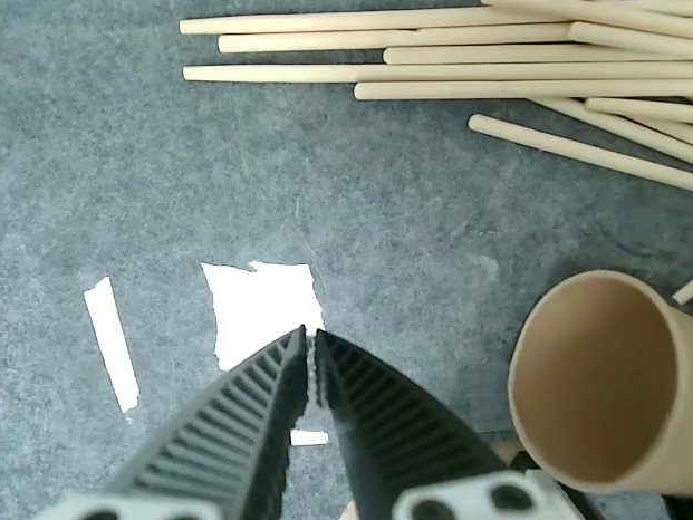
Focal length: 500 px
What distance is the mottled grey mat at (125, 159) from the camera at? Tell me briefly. About 19.1 cm.
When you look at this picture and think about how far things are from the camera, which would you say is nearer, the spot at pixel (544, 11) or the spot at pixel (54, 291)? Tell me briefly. Closer: the spot at pixel (544, 11)
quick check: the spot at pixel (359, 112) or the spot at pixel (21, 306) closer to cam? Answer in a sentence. Pretty sure it's the spot at pixel (359, 112).
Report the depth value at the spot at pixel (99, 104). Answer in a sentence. The depth is 18.6 cm.
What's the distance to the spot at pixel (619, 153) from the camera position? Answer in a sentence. I'd say 18.0 cm.
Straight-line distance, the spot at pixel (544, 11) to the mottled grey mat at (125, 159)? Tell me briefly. Looks like 15.6 cm.
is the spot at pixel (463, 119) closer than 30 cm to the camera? Yes.
